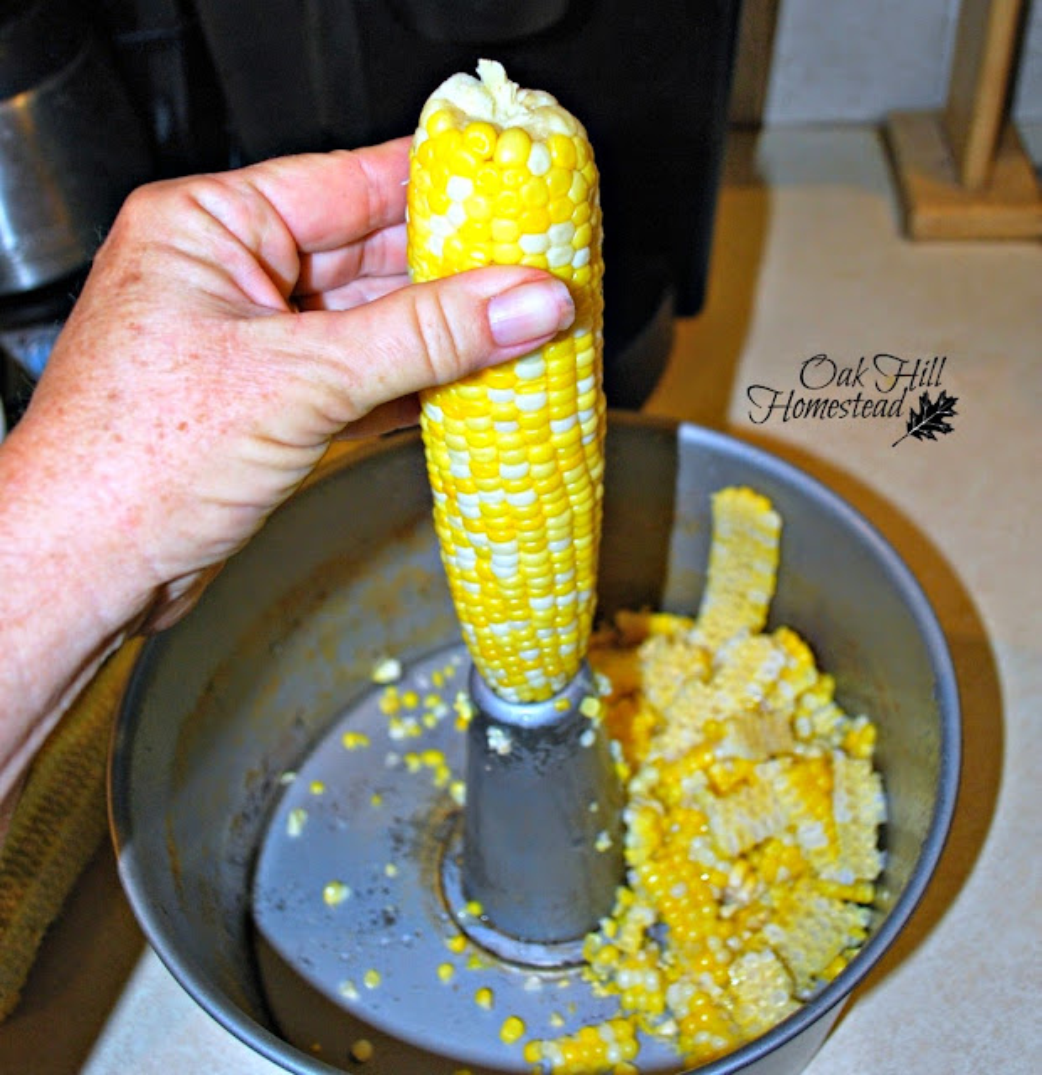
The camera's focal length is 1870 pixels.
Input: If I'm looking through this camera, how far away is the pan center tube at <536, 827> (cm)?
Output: Close to 58.8 cm.
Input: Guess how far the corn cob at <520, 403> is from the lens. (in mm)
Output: Estimated at 493 mm.
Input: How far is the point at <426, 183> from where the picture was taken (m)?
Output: 0.463 m, roughly.
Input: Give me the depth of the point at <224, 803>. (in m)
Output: 0.644 m, roughly.
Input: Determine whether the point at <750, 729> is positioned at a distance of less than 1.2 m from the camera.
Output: Yes
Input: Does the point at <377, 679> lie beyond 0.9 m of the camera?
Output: No
